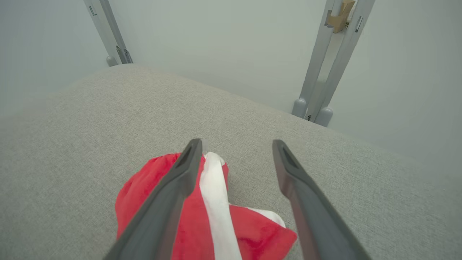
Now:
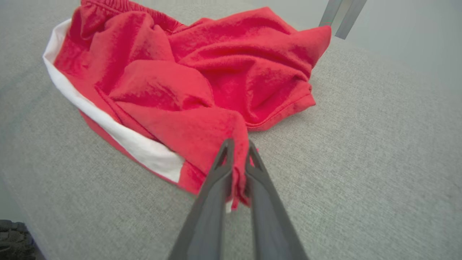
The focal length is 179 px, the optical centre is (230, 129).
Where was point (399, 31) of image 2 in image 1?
[383, 95]
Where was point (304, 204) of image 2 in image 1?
out of view
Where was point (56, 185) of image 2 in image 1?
out of view
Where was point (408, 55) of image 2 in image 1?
[397, 116]
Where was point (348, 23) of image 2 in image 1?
[330, 89]
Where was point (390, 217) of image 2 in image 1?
out of view
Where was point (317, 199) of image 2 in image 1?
out of view
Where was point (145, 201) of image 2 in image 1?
out of view
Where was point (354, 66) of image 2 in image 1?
[334, 195]
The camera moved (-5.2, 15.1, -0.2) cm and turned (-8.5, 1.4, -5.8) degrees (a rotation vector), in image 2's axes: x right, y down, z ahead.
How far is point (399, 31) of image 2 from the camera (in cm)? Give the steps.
Match in image 1: (383, 95)
Lens distortion: too large to triangulate
Estimated depth ≈ 46.9 cm
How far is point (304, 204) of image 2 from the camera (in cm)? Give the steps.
Match in image 1: out of view, so can't triangulate
Estimated depth ≈ 13.4 cm
